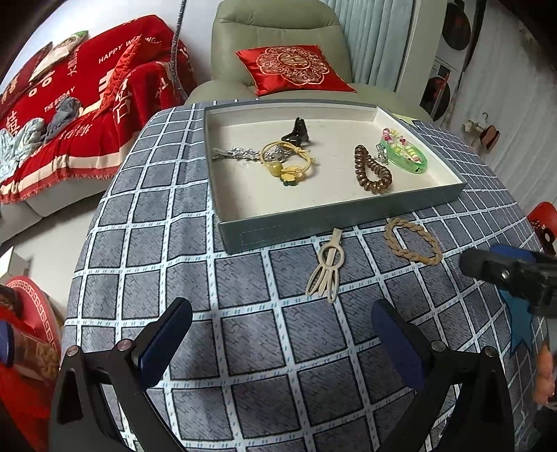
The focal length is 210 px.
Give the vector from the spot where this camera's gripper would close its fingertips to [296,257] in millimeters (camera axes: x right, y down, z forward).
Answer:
(11, -21, 22)

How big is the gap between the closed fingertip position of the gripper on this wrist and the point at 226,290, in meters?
0.035

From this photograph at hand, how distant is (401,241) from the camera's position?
0.168m

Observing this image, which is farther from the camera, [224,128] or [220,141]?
[224,128]

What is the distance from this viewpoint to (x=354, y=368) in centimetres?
10.8

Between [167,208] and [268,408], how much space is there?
174mm

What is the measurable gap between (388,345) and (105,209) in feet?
0.820

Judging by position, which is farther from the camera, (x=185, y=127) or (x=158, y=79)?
(x=158, y=79)

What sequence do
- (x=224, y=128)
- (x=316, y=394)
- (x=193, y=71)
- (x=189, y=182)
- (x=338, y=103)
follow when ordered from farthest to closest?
(x=193, y=71), (x=338, y=103), (x=224, y=128), (x=189, y=182), (x=316, y=394)

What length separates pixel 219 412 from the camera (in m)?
0.089

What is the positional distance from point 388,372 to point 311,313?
2.66 inches

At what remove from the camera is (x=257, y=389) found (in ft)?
0.326

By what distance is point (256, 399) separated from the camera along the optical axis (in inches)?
3.77

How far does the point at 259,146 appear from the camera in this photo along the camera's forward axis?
0.754 feet

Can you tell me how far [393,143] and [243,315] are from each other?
10.10 inches

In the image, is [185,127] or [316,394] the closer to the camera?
[316,394]

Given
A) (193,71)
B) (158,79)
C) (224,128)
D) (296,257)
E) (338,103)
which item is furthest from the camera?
(193,71)

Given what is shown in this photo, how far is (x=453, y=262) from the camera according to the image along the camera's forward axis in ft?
0.517

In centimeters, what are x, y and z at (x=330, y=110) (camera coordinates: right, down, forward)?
(7.7, -19.9, 28.6)

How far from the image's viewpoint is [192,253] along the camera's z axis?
0.485ft

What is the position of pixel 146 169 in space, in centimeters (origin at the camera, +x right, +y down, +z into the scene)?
(-14.9, -7.6, 19.6)

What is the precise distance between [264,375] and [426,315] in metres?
0.124

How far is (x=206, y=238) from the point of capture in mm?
157

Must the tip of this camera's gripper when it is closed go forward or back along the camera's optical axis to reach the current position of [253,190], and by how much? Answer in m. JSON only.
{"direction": "forward", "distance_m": 0.054}

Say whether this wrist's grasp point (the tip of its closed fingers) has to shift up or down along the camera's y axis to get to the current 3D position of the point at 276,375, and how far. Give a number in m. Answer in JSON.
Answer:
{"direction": "down", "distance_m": 0.044}

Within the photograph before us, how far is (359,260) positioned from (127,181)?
9.46 inches

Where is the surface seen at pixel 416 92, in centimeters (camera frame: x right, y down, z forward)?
(84.0, -90.4, 90.6)
